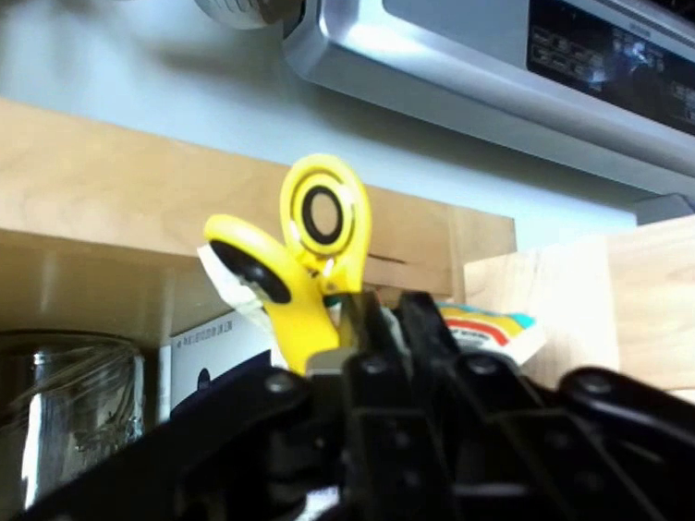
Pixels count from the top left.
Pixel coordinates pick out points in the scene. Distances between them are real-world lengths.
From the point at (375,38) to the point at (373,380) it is 18.0 in.
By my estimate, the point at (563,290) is 10.3 in from the camera.
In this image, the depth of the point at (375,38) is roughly 21.1 in.
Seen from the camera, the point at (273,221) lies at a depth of 9.6 in.
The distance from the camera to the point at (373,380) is 4.9 in.
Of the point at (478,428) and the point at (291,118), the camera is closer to the point at (478,428).
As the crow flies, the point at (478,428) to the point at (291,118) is 22.1 in.
